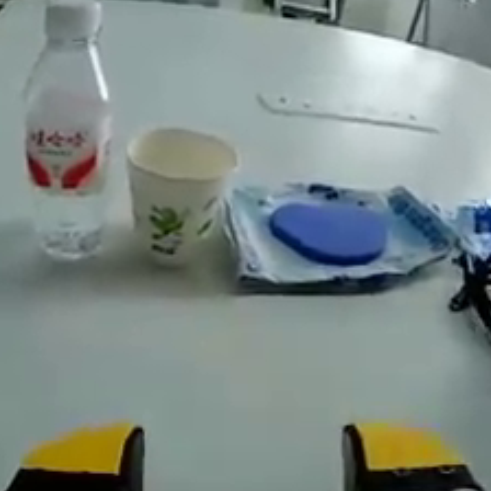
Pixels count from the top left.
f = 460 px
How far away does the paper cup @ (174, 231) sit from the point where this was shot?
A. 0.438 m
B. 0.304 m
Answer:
B. 0.304 m
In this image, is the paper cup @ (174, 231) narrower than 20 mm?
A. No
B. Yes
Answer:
A. No
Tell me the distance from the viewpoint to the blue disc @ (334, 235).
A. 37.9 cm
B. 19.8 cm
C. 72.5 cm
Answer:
A. 37.9 cm
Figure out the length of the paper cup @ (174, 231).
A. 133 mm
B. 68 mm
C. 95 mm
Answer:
C. 95 mm
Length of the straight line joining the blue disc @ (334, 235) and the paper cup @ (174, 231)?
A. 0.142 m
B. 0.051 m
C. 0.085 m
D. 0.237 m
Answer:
A. 0.142 m
